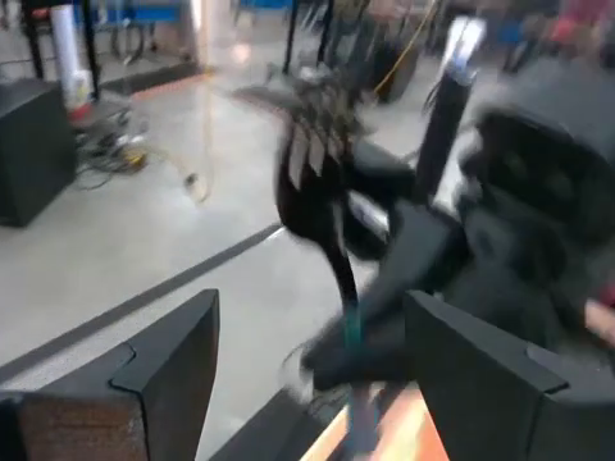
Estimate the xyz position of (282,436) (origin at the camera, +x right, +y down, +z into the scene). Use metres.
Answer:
(-0.052, 0.419, 0.837)

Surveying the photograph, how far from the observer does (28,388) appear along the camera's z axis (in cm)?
131.8

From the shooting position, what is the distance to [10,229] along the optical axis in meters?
1.962

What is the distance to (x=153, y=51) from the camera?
4.700 m

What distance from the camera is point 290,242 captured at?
223.6 centimetres

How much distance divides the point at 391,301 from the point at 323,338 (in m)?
0.032

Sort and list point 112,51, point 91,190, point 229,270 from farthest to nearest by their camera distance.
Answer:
point 112,51 → point 91,190 → point 229,270

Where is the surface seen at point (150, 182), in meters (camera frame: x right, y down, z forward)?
(-0.987, -0.301, 2.538)

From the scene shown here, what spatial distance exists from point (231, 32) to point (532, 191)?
6.380 m

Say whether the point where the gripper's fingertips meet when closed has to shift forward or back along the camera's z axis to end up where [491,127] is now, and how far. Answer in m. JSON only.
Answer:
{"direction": "forward", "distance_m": 0.053}

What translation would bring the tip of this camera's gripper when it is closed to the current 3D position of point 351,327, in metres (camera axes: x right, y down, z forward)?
(0.015, 0.017, 0.052)

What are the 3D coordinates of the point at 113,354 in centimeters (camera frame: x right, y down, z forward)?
(-3.2, 2.1, 6.6)

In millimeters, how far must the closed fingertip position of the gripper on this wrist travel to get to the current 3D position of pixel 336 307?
1781

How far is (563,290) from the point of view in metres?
0.175

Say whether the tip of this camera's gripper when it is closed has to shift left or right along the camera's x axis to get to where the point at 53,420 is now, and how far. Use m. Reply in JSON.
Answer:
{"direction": "left", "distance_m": 0.025}

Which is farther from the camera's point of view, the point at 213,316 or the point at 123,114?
the point at 123,114

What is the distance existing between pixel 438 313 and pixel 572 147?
0.090m

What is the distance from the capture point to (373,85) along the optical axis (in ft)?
14.491

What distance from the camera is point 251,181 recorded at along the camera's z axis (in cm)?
272.9

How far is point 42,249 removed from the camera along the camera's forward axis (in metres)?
1.889

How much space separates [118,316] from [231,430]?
67.6 centimetres

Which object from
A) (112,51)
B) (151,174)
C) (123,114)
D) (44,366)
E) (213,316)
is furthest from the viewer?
(112,51)

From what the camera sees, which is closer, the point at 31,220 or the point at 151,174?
the point at 31,220

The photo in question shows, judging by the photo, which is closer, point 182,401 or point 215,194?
point 182,401

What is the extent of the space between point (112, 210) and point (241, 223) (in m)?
0.724

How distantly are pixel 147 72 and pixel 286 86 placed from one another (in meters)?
1.448

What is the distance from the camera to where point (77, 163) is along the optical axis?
2426 millimetres
